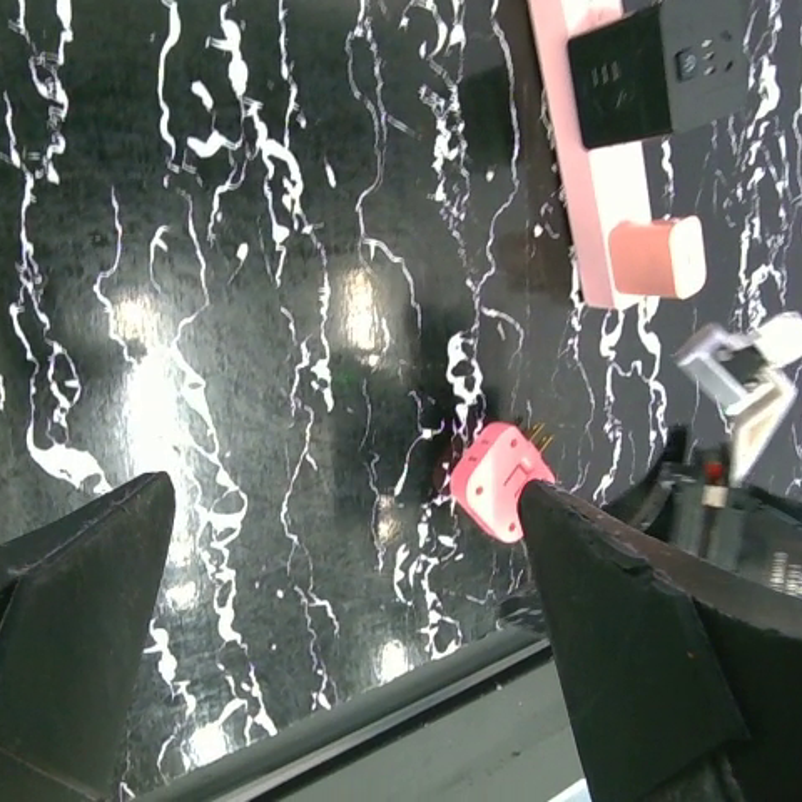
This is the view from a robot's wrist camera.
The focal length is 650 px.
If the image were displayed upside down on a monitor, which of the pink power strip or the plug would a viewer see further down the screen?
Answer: the pink power strip
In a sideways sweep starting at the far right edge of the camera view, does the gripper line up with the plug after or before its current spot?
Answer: before
